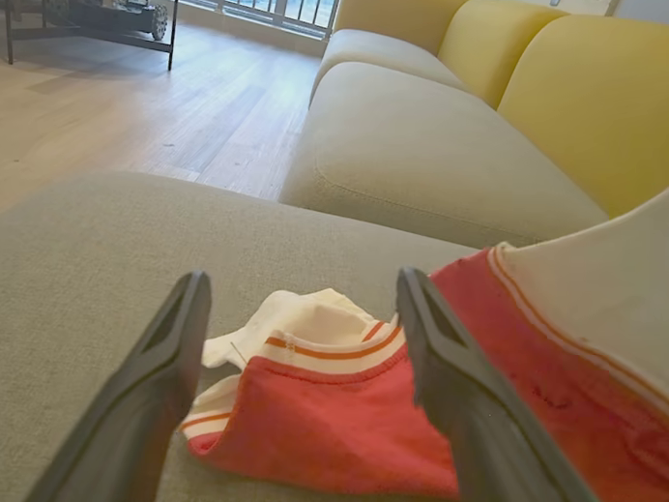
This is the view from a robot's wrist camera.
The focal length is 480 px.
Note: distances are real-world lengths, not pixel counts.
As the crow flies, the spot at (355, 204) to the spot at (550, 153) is 2.1 ft.
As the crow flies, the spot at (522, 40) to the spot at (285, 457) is 5.1 ft.
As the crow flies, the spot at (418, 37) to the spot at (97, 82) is 5.0 ft.
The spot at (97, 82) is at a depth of 5.2 ft.
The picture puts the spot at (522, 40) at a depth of 4.7 ft.
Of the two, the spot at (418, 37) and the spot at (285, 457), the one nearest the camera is the spot at (285, 457).
